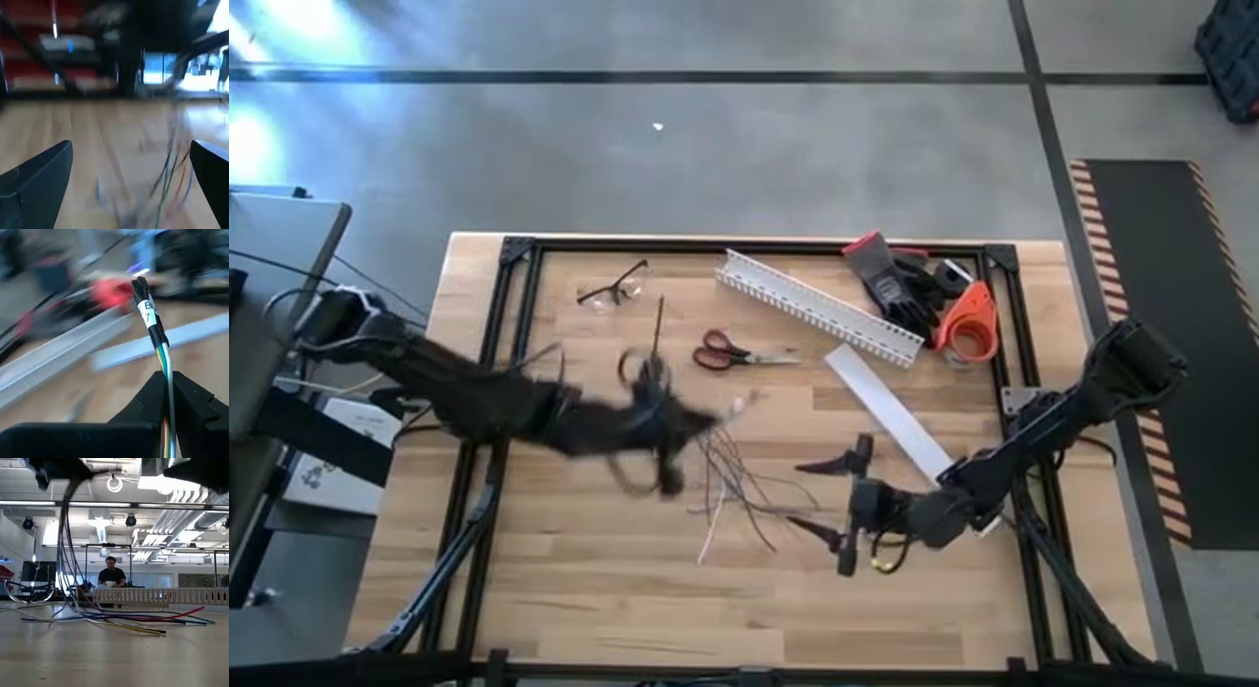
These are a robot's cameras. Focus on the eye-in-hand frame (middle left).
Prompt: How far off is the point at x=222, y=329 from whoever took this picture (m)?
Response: Depth: 0.459 m.

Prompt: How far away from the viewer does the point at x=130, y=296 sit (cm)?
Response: Approximately 56.4 cm.

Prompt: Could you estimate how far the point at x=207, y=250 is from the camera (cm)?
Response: The depth is 48.4 cm.

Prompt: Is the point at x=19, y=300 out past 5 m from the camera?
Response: no

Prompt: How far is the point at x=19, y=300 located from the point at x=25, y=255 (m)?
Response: Roughly 1.180 m in a straight line.

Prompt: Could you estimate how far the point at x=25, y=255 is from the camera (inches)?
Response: 146.8 in, roughly.

